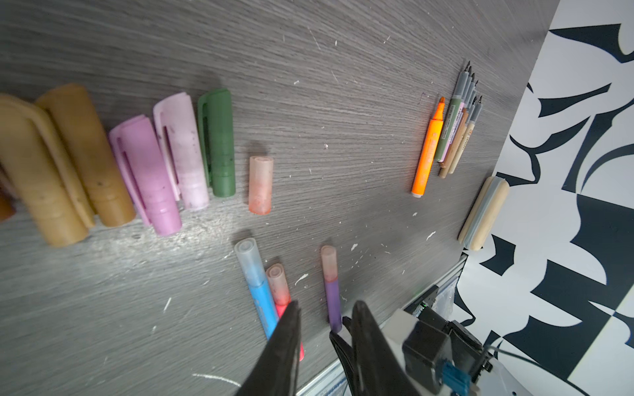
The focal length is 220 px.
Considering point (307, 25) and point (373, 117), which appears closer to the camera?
point (307, 25)

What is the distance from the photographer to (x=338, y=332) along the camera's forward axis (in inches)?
11.27

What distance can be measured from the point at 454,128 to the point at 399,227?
0.155 metres

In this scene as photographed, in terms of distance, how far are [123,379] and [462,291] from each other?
33.40 inches

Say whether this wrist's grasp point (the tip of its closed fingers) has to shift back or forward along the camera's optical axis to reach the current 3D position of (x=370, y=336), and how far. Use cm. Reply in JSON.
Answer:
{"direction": "back", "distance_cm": 2.2}

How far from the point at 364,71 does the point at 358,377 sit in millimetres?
193

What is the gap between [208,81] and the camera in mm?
121

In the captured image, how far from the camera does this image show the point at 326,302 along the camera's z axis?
0.270 metres

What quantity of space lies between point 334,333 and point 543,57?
2.449 ft

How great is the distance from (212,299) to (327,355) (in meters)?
0.226

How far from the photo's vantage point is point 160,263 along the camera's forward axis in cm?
13.6

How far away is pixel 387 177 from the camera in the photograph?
26.7 cm

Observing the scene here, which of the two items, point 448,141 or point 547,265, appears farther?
point 547,265

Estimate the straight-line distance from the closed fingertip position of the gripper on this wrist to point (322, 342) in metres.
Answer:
0.248

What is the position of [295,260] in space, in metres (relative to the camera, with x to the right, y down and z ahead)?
(-0.028, 0.064, 0.211)

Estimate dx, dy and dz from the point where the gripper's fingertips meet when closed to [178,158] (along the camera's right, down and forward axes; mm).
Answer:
(-75, -66, 20)

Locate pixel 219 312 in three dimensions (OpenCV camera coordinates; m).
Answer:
(-0.084, 0.091, 0.176)

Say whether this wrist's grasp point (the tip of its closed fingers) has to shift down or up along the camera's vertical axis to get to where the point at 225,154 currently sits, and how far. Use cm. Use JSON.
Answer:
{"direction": "up", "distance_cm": 7.0}

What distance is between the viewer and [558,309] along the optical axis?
1.831 feet

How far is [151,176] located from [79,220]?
3.2 centimetres

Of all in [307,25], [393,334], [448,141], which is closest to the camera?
[307,25]

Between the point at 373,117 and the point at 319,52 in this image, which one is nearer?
the point at 319,52

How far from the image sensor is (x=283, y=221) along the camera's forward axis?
187mm

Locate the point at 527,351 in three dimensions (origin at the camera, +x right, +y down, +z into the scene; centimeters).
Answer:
(56.0, 42.2, 61.4)

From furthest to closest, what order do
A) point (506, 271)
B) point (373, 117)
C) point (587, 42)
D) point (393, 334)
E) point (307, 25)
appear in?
point (506, 271)
point (587, 42)
point (373, 117)
point (393, 334)
point (307, 25)

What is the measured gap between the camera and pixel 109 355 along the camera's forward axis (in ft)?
0.443

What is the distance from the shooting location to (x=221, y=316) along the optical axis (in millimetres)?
178
